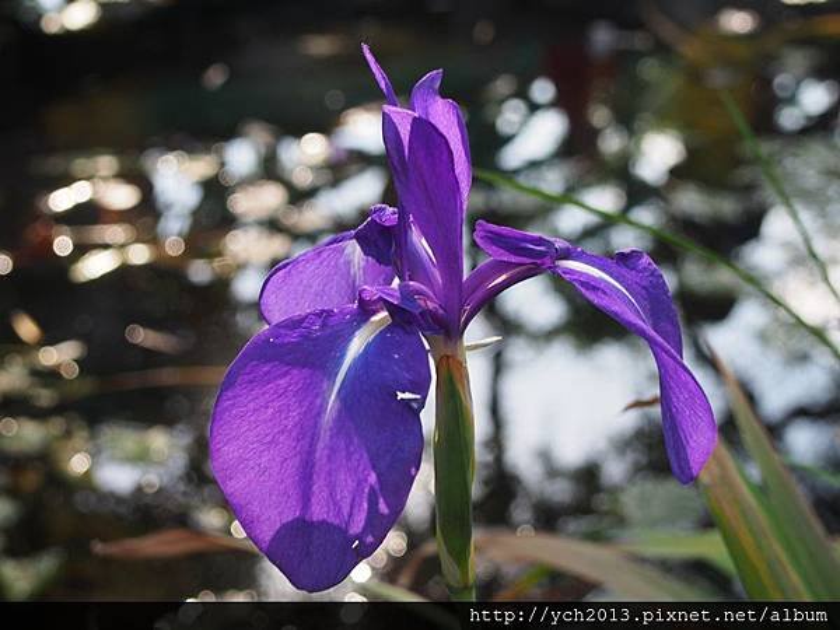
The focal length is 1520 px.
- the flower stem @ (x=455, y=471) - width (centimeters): 1
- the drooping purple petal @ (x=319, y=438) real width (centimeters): 4
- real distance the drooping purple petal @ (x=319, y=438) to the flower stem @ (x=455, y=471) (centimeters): 4
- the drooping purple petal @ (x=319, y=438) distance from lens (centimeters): 32
